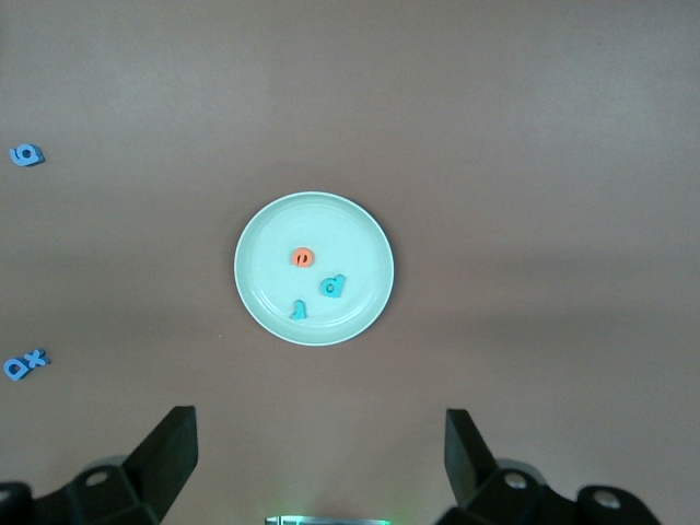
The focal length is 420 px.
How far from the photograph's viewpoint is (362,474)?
62.6cm

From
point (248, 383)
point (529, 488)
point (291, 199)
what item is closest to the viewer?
point (529, 488)

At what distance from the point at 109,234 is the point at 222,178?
171mm

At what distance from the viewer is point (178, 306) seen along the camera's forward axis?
1.877ft

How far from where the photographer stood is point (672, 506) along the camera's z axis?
0.62 metres

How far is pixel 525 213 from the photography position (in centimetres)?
52.7

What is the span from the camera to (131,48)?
0.50m

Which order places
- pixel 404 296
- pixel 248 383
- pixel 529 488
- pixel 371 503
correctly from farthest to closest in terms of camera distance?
pixel 371 503
pixel 248 383
pixel 404 296
pixel 529 488

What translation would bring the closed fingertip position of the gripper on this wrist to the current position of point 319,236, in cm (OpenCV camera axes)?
(-3.1, -9.4, 37.3)

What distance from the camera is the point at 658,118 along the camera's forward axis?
0.49 metres

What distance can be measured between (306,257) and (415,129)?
0.676ft

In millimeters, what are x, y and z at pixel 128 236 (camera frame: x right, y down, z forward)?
(-294, -36, 551)

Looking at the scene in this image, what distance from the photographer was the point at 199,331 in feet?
1.90

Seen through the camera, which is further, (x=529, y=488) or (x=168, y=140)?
(x=168, y=140)

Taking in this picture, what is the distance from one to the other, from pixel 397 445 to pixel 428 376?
11.8 cm

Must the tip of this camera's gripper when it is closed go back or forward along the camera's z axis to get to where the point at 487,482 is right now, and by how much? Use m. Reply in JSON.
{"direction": "back", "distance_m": 0.057}

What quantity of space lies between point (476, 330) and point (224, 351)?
1.131ft

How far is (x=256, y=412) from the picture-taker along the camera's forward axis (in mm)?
608

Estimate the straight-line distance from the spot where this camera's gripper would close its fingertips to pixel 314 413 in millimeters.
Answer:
469

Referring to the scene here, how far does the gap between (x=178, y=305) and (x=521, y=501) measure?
21.60 inches

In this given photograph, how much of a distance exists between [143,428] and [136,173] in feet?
1.22

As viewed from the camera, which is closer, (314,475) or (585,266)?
(585,266)

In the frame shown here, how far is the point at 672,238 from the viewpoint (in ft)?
1.73

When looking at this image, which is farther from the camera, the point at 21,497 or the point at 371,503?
the point at 371,503

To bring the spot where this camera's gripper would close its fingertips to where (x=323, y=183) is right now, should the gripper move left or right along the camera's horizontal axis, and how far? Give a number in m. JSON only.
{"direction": "left", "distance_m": 0.026}

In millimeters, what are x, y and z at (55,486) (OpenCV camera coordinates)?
(-461, 344, 651)

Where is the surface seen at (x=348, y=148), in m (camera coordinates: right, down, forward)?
(-0.005, -0.141, 0.515)
